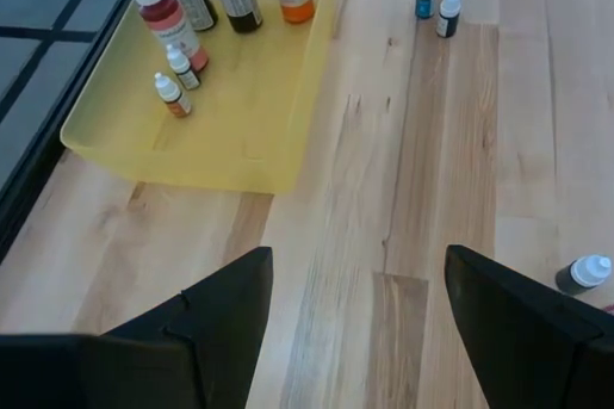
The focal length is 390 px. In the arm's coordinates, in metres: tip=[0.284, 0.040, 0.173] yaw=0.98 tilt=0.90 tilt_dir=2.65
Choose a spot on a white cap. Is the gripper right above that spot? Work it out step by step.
White cap: at (593, 266)
Where the gripper would land: (376, 362)
Error right in the image ~ 0.132 m
Error up in the image ~ 0.043 m
Image right, in the arm's axes = (cos(yaw), sin(yaw)) = (cos(0.98), sin(0.98)) = (0.557, 0.830)
Image up, in the arm's axes = (-sin(yaw), cos(yaw)) = (-0.830, 0.557)
Move = error right * image right + error up * image up = 0.132 * (0.557, 0.830) + 0.043 * (-0.830, 0.557) = (0.038, 0.134) m
Goal = tip + move = (0.284, 0.040) + (0.038, 0.134) = (0.322, 0.174) m
Distance to move = sqrt(0.038**2 + 0.134**2) = 0.139 m
Lined up (within 0.02 m)? 0.139 >= 0.02, so no
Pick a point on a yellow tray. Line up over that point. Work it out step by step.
Yellow tray: at (129, 123)
Where the gripper would land: (376, 362)
Error right in the image ~ -0.224 m
Error up in the image ~ 0.218 m
Image right, in the arm's axes = (cos(yaw), sin(yaw)) = (cos(0.98), sin(0.98)) = (0.557, 0.830)
Image up, in the arm's axes = (-sin(yaw), cos(yaw)) = (-0.830, 0.557)
Move = error right * image right + error up * image up = -0.224 * (0.557, 0.830) + 0.218 * (-0.830, 0.557) = (-0.306, -0.064) m
Goal = tip + move = (0.284, 0.040) + (-0.306, -0.064) = (-0.022, -0.024) m
Distance to move = sqrt((-0.306)**2 + (-0.064)**2) = 0.313 m
Already lined up (within 0.02 m)? 0.313 >= 0.02, so no
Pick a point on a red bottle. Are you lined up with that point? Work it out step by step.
Red bottle: at (161, 10)
Where the gripper would land: (376, 362)
Error right in the image ~ -0.163 m
Error up in the image ~ 0.270 m
Image right, in the arm's axes = (cos(yaw), sin(yaw)) = (cos(0.98), sin(0.98)) = (0.557, 0.830)
Image up, in the arm's axes = (-sin(yaw), cos(yaw)) = (-0.830, 0.557)
Move = error right * image right + error up * image up = -0.163 * (0.557, 0.830) + 0.270 * (-0.830, 0.557) = (-0.315, 0.015) m
Goal = tip + move = (0.284, 0.040) + (-0.315, 0.015) = (-0.031, 0.055) m
Distance to move = sqrt((-0.315)**2 + 0.015**2) = 0.315 m
Lined up (within 0.02 m)? 0.315 >= 0.02, so no
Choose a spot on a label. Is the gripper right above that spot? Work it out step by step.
Label: at (235, 8)
Where the gripper would land: (376, 362)
Error right in the image ~ -0.117 m
Error up in the image ~ 0.323 m
Image right, in the arm's axes = (cos(yaw), sin(yaw)) = (cos(0.98), sin(0.98)) = (0.557, 0.830)
Image up, in the arm's axes = (-sin(yaw), cos(yaw)) = (-0.830, 0.557)
Move = error right * image right + error up * image up = -0.117 * (0.557, 0.830) + 0.323 * (-0.830, 0.557) = (-0.333, 0.083) m
Goal = tip + move = (0.284, 0.040) + (-0.333, 0.083) = (-0.049, 0.123) m
Distance to move = sqrt((-0.333)**2 + 0.083**2) = 0.343 m
Lined up (within 0.02 m)? 0.343 >= 0.02, so no
